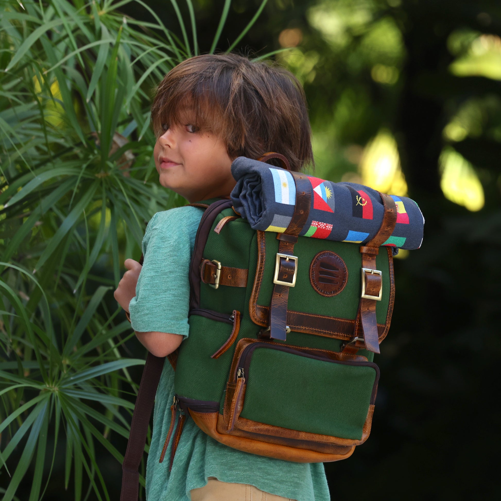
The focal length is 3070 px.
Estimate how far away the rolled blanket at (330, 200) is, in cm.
450.8
